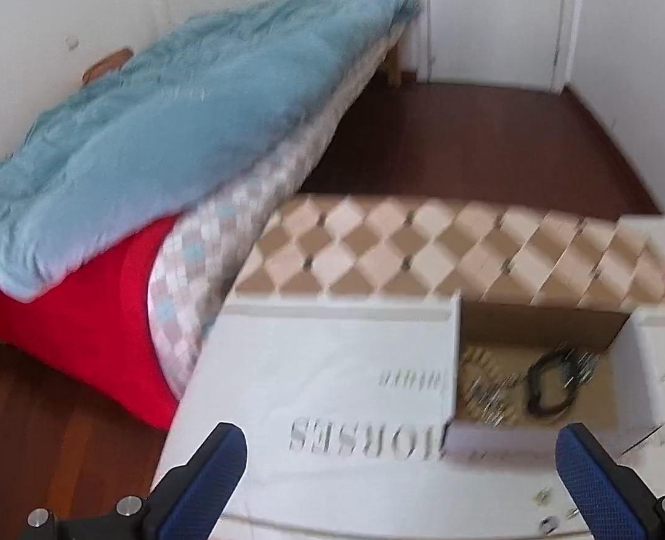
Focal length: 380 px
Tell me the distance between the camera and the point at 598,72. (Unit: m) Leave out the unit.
1.41

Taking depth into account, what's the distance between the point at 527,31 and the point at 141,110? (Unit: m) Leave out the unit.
2.22

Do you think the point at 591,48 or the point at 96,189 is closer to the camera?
point at 96,189

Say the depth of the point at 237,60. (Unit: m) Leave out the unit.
0.66

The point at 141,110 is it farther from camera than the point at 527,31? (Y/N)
N

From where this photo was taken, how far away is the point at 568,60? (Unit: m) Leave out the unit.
1.77

